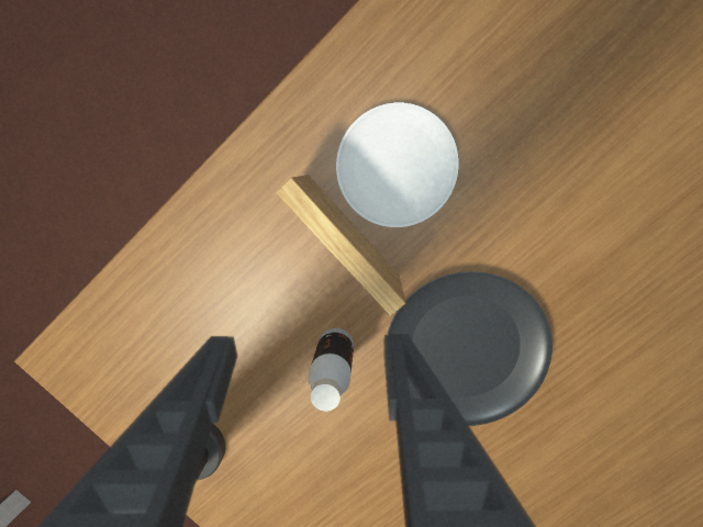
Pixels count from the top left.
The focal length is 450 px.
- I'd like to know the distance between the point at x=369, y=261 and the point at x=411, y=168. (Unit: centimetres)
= 14.9
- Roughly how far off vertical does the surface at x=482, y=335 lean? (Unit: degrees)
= 90
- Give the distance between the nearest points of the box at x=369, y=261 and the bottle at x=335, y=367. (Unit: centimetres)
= 8.1
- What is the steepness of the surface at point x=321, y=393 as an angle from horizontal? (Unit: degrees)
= 0
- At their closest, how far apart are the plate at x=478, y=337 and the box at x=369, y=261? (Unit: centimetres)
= 2.5
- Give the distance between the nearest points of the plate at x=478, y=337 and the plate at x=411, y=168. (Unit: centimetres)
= 7.1
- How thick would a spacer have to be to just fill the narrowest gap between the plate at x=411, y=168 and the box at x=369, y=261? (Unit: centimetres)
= 1.3
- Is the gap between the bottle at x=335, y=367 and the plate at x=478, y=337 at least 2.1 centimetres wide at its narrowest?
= Yes
